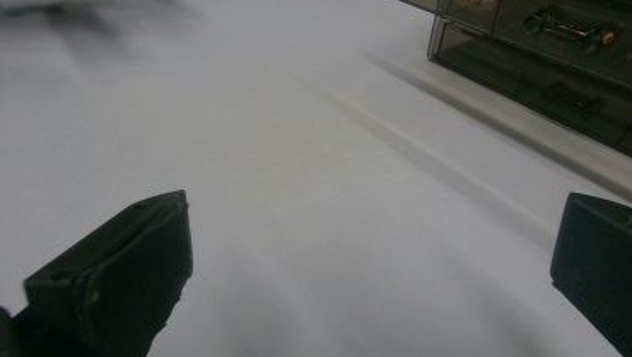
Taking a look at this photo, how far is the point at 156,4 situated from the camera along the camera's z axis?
399 mm

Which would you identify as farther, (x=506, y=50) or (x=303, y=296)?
(x=506, y=50)

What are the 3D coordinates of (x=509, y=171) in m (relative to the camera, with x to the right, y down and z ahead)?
(0.113, -0.004, 0.211)

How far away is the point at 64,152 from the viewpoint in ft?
0.737

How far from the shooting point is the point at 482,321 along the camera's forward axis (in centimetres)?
14.6

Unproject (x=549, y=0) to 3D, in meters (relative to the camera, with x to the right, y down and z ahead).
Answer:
(0.104, -0.079, 0.160)

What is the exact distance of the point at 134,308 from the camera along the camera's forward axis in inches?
2.62

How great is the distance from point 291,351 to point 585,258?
0.339 ft

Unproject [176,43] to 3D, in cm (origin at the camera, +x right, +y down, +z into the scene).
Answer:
(-12.1, -11.7, 33.0)

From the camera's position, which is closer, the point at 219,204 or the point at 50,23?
the point at 219,204

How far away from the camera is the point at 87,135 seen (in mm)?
236

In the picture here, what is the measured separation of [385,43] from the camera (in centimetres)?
33.2

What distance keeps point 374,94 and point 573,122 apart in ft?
0.439

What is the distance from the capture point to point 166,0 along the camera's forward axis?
16.03 inches

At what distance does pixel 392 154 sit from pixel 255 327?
12.6 centimetres

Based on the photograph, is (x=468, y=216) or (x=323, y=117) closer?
(x=468, y=216)

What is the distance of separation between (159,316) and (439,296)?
0.118 meters

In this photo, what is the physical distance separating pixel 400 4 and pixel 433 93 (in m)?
0.180

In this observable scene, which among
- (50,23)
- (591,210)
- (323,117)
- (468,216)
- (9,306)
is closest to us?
(591,210)

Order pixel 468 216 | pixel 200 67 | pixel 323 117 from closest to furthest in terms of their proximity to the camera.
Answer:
pixel 468 216 < pixel 323 117 < pixel 200 67

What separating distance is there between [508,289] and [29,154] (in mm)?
267

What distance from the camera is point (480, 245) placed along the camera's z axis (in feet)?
0.567

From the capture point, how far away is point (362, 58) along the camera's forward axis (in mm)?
311
